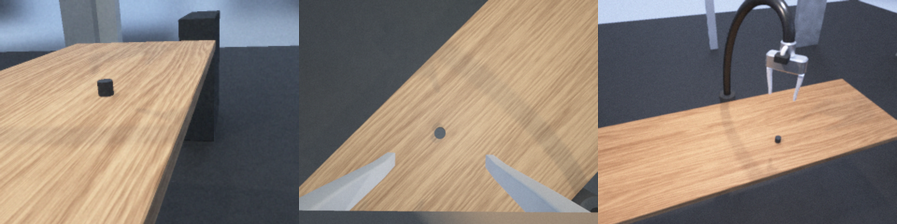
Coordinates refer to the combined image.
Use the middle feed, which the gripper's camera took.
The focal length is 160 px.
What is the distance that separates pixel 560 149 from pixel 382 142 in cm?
44.9

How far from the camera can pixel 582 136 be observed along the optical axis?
407 mm

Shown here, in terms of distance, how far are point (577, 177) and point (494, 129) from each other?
9.63 inches

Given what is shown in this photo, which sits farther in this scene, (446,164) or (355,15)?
(355,15)

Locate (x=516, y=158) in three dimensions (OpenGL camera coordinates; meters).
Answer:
(0.171, -0.117, -0.401)

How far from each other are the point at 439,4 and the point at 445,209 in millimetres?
1199

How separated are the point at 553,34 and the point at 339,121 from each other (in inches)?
47.33

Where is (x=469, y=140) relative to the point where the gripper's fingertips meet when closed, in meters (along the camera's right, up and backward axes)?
(0.060, -0.024, -0.241)

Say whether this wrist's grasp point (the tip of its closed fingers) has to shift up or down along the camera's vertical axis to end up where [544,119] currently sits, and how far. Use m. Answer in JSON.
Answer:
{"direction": "up", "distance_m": 0.029}

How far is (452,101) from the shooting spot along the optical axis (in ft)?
1.317

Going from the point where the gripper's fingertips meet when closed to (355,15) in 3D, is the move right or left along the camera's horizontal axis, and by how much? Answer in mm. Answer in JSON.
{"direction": "left", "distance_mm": 615}

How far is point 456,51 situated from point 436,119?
18.1 cm

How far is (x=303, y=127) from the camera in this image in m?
1.038

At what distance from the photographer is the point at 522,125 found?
40.4 cm

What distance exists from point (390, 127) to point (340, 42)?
1013 millimetres

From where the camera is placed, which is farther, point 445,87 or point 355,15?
point 355,15

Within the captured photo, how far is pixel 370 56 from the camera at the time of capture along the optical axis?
1062 millimetres

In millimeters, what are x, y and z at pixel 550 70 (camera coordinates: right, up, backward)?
(262, 107, -410)

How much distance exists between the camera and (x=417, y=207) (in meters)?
0.391

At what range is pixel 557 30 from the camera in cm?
41.4

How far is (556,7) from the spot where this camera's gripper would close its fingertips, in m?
0.503

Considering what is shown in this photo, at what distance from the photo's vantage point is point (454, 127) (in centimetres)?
39.9

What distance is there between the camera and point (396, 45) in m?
1.068

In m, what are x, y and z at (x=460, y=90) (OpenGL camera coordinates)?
(0.031, 0.055, -0.403)
